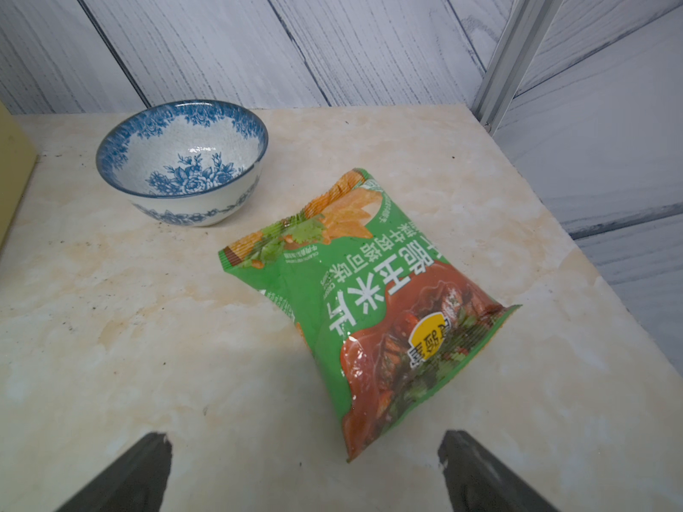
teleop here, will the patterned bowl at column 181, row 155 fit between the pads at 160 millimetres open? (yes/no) Yes.
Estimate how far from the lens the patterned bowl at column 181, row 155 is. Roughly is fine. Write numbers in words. Two hundred forty-nine millimetres.
